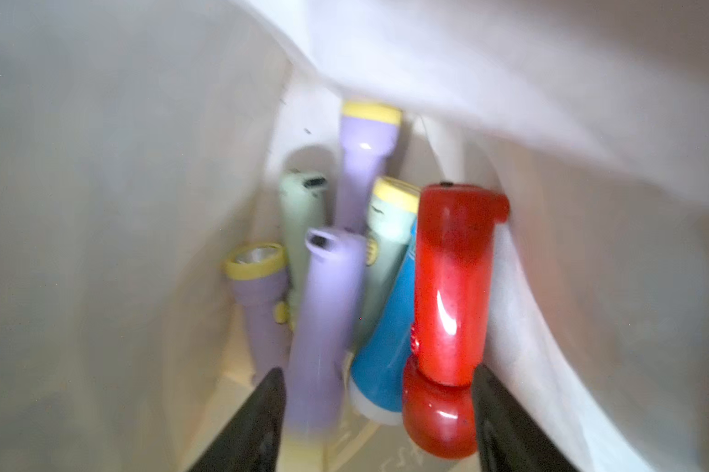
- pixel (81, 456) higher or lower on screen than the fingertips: lower
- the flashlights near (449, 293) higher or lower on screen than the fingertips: higher
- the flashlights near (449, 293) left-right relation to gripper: right
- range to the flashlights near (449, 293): 131 millimetres
